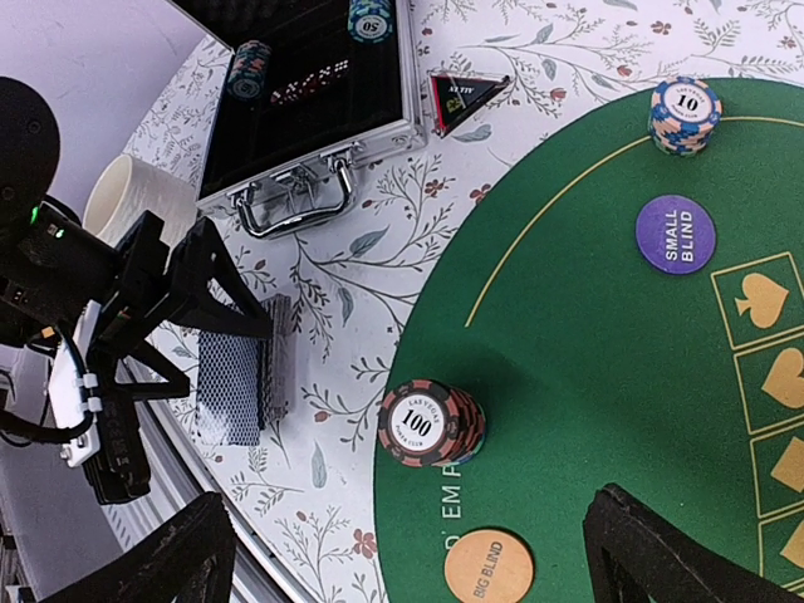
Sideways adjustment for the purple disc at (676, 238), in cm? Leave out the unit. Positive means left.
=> -14.7
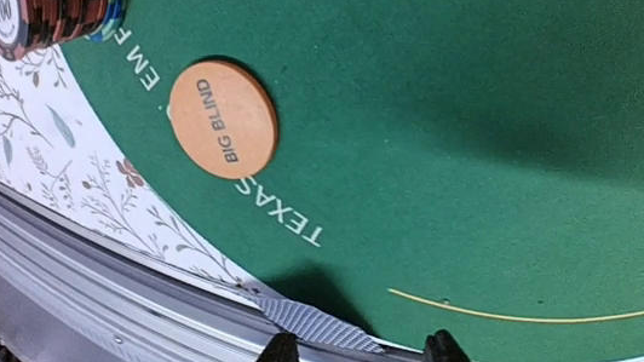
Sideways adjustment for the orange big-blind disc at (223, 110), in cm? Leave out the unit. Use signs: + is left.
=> 5.0
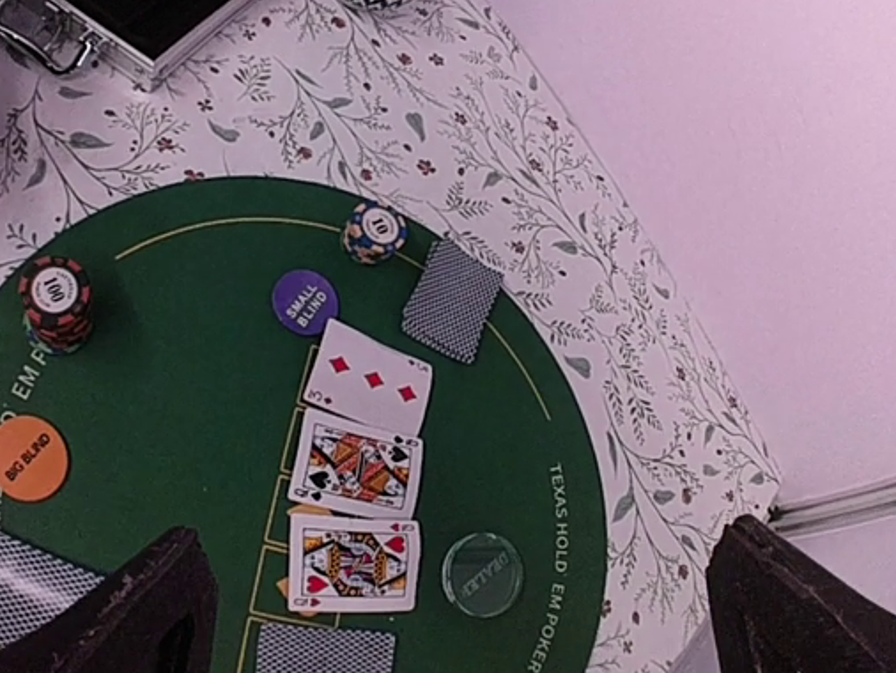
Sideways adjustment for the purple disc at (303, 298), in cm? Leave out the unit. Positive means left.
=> 10.2
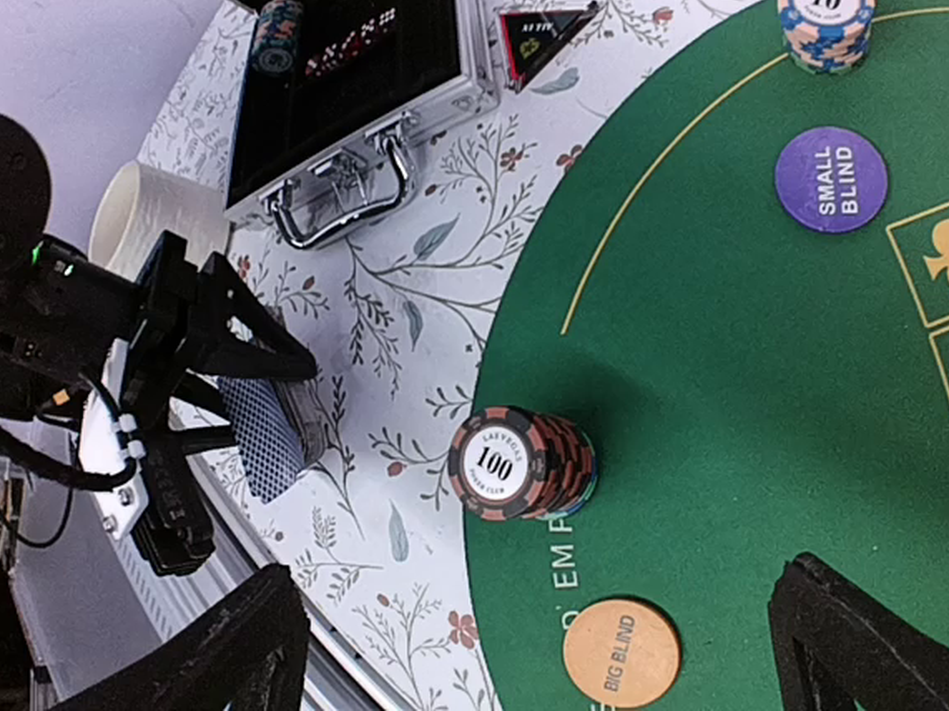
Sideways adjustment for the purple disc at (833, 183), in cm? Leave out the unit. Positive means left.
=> -11.9
